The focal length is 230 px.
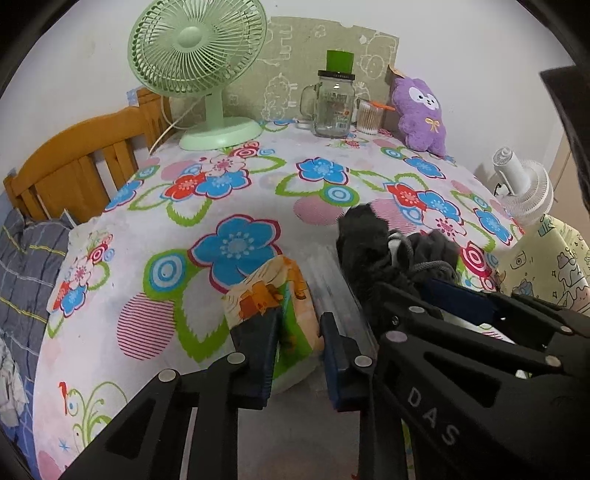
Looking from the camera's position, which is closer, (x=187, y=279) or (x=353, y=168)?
(x=187, y=279)

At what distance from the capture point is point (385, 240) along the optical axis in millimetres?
146

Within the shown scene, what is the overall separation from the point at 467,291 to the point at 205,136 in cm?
43.6

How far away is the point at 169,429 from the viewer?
0.042m

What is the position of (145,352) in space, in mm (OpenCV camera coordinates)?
(-109, 68, 126)

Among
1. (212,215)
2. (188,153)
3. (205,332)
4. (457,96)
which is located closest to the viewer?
(205,332)

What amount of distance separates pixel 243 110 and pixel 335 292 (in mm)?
519

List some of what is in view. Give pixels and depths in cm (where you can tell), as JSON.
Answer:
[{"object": "purple plush toy", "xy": [420, 114], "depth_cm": 37.8}, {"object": "wooden chair", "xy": [77, 162]}, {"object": "flowered tablecloth", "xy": [236, 192], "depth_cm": 25.5}, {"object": "glass jar mug", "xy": [333, 103]}, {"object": "green desk fan", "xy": [199, 70]}]

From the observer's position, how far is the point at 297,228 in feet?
0.712

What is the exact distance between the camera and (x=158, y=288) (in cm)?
16.2

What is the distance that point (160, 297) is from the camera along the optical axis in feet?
0.514

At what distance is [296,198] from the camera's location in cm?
25.0

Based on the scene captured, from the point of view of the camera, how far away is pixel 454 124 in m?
0.490

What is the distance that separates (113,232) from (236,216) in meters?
0.157

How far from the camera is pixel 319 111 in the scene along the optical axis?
0.366 metres

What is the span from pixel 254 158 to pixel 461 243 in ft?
1.027

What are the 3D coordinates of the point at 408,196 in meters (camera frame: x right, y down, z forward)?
(0.149, -0.083, 0.272)

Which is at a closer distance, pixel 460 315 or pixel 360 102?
pixel 460 315
